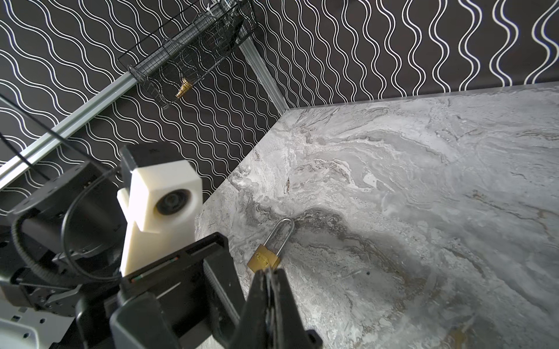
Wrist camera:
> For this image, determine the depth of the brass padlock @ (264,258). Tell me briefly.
Measured from the camera, the brass padlock @ (264,258) is 355 millimeters away.
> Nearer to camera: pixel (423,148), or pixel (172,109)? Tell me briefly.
Between pixel (423,148) and pixel (172,109), the one closer to the camera is pixel (423,148).
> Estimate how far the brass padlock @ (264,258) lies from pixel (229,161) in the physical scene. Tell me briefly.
Taking depth into account, pixel (229,161) and the brass padlock @ (264,258) are 475 millimeters apart.
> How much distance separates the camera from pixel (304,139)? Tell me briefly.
Relative to the camera, pixel (304,139) sits at a depth of 573 millimeters.
